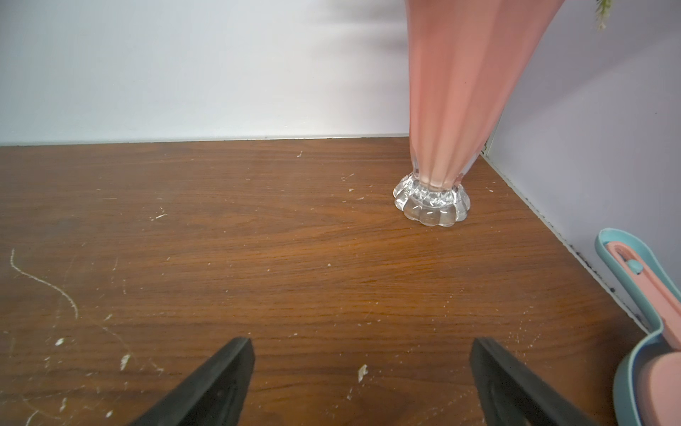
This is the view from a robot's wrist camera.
To bring the fingertips to the pink flower vase seen at (474, 40), the gripper must move 3.2 inches right, 4.5 inches up and 5.3 inches forward.
